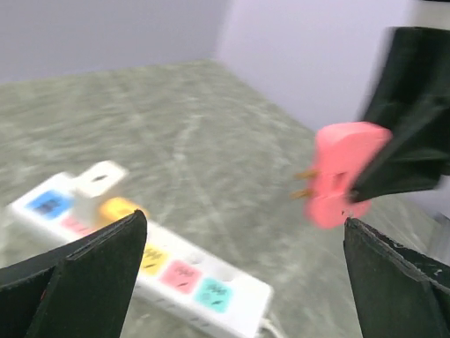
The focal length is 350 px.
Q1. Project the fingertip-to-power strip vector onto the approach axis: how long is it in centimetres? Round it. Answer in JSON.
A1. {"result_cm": 7}

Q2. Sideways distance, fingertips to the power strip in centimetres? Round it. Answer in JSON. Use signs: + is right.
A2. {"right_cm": -7}

